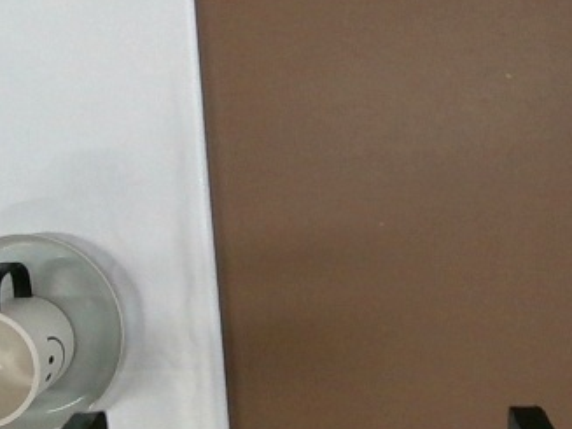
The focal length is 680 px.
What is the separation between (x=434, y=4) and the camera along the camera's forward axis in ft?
1.959

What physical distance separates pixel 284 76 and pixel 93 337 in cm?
29.8

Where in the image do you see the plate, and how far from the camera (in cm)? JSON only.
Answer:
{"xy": [93, 296], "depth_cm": 65.0}

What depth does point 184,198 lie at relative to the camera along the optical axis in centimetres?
63.7

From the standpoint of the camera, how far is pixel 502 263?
0.609 m

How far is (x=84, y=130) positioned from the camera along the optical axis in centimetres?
64.3

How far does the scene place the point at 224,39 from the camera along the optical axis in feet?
2.039

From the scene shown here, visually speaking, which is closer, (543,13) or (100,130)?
(543,13)

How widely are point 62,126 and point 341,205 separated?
269 mm

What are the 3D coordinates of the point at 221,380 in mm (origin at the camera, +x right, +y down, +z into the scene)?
(-58, 153, 646)

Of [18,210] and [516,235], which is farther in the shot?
[18,210]

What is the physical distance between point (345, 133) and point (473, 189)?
128 mm

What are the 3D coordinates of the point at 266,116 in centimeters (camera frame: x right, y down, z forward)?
(-1.6, -9.0, 62.3)

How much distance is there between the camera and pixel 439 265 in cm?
61.6

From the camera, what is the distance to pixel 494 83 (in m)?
0.597

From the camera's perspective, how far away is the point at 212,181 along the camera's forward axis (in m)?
0.633

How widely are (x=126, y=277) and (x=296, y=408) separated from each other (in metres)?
0.199
